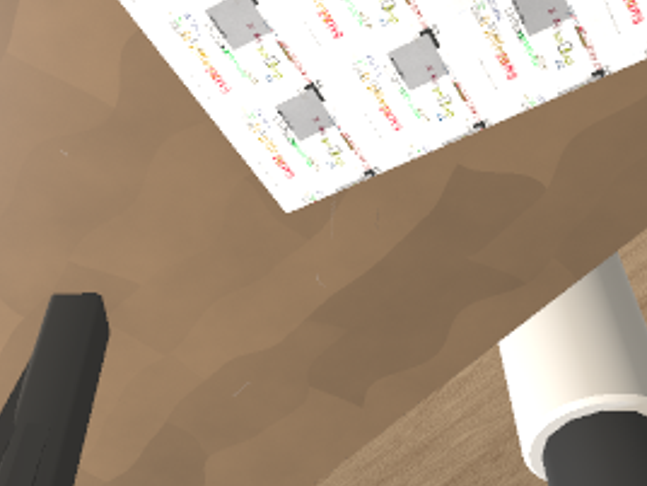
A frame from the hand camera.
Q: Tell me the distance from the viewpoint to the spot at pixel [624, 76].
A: approx. 37.8 cm
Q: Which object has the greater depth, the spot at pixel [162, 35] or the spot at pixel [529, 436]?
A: the spot at pixel [529, 436]
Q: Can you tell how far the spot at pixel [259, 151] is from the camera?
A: approx. 37.7 cm
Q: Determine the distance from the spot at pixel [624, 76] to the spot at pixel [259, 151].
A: approx. 15.7 cm
